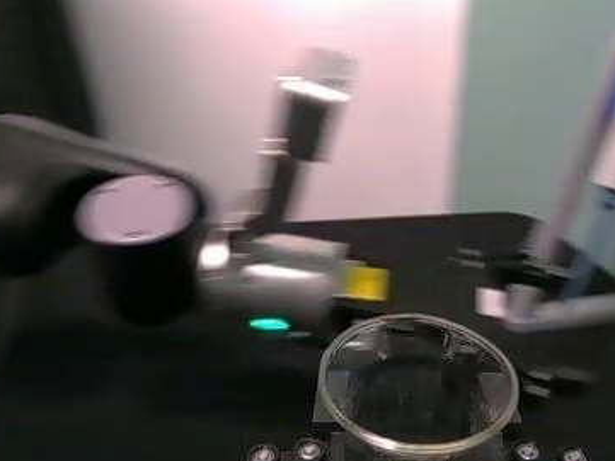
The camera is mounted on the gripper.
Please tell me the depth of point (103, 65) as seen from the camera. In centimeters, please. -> 102.4 centimeters.
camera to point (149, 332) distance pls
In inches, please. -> 23.6 inches.
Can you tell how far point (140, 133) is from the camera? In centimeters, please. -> 108.0 centimeters.
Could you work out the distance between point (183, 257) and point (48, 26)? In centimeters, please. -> 49.5 centimeters.
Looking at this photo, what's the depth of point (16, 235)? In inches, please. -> 16.1 inches.
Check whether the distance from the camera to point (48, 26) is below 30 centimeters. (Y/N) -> N.
